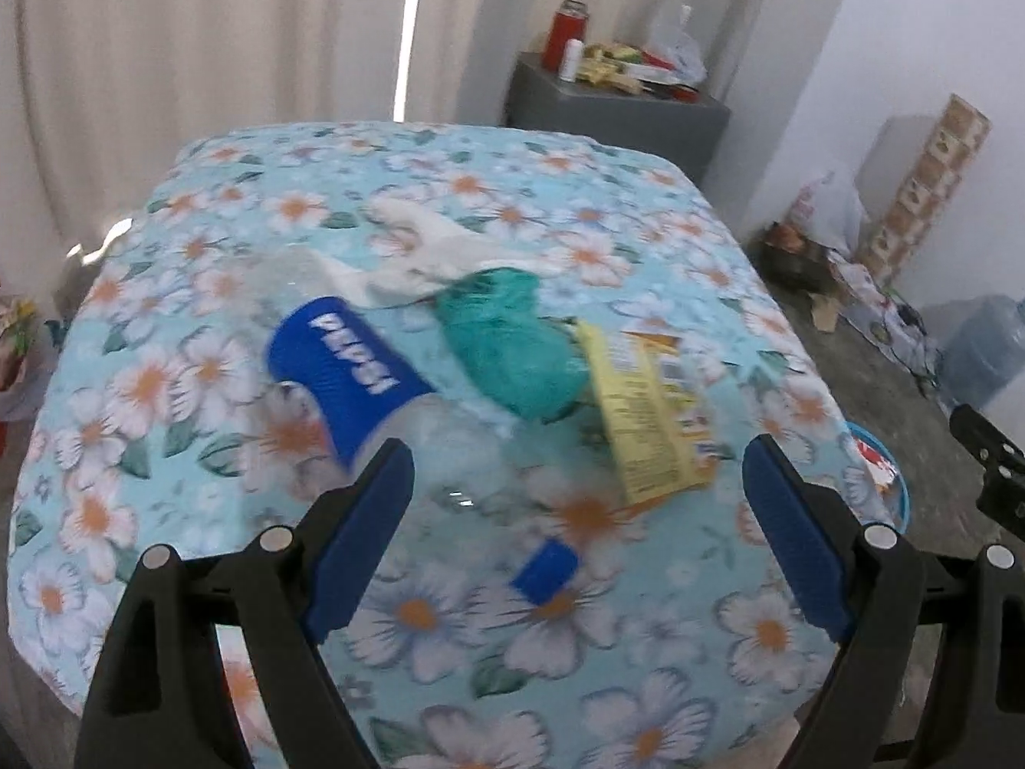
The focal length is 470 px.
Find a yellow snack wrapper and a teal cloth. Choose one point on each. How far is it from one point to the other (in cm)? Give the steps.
Yellow snack wrapper: pixel (655, 422), depth: about 23.8 cm
Teal cloth: pixel (520, 359), depth: about 24.1 cm
Offset in the image plane: about 7.7 cm
Depth offset = 24.1 - 23.8 = 0.3 cm
Distance = sqrt(offset in the image plane^2 + depth offset^2) = sqrt(7.7^2 + 0.3^2) = 7.7 cm
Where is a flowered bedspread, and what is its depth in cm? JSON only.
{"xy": [498, 709], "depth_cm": 14.8}
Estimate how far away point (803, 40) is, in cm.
104.8
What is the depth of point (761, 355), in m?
0.37
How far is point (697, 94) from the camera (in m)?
1.14
